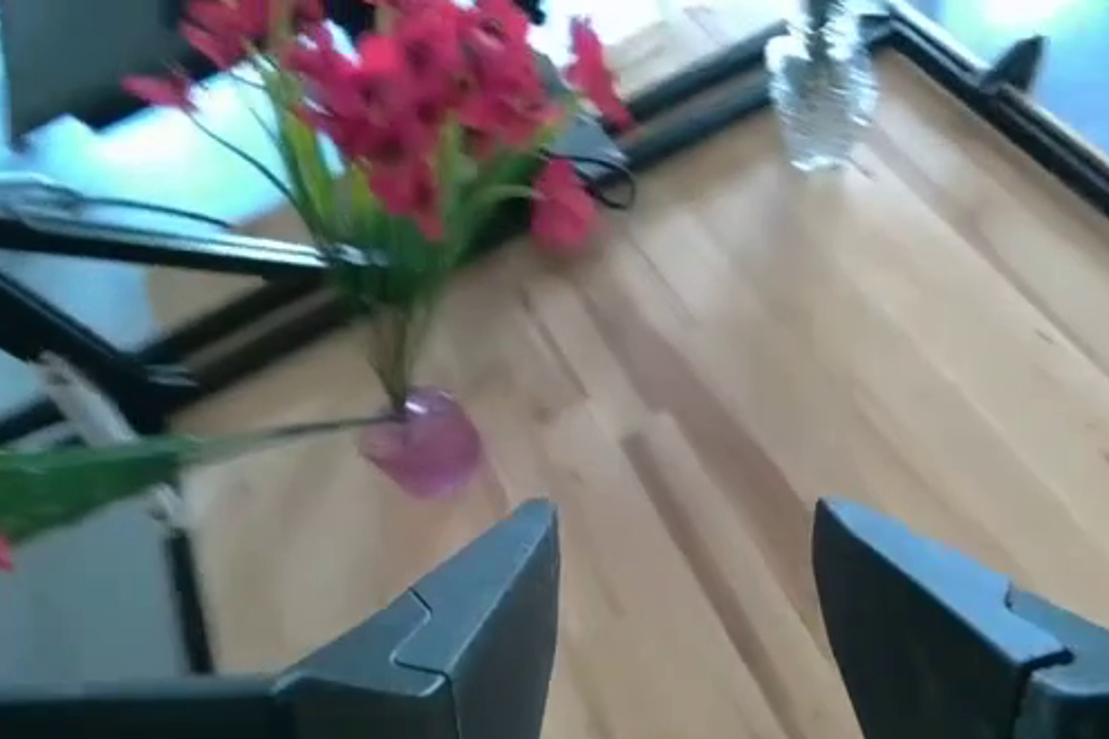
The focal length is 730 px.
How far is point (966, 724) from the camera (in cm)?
6.8
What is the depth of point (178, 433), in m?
0.597
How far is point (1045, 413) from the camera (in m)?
0.485
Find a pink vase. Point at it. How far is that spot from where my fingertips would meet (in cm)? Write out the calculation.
Where the fingertips would meet: pixel (706, 528), depth ≈ 10.9 cm
Pink vase: pixel (424, 446), depth ≈ 48.2 cm
Forward = object depth - fingertip depth = 48.2 - 10.9 = 37.3 cm
Right of the fingertips ≈ -15.0 cm
Down from the fingertips ≈ 1.0 cm
Total distance = √(forward² + right² + down²) = √(37.3² + (-15.0)² + 1.0²) = 40.2 cm
